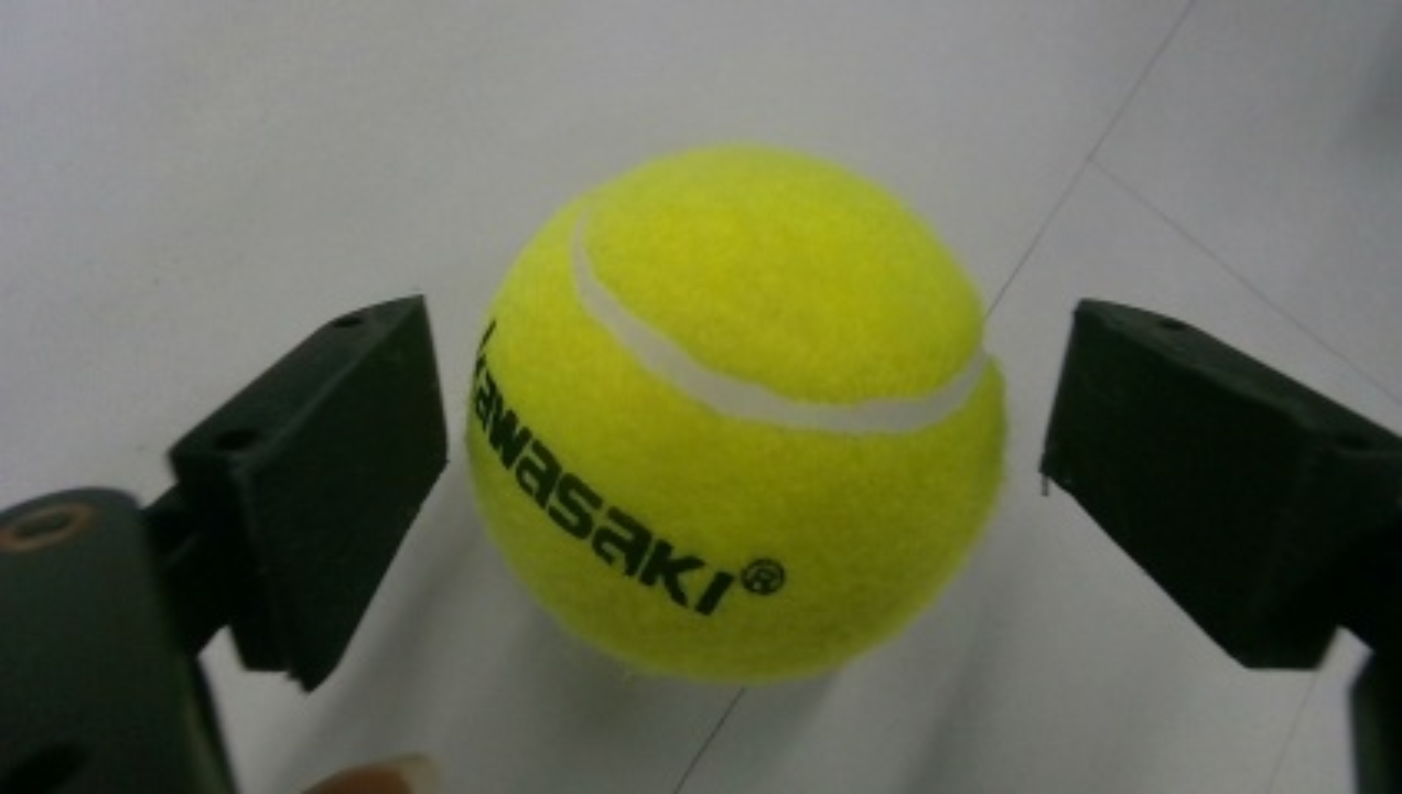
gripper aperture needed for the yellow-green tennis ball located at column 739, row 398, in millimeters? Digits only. 56
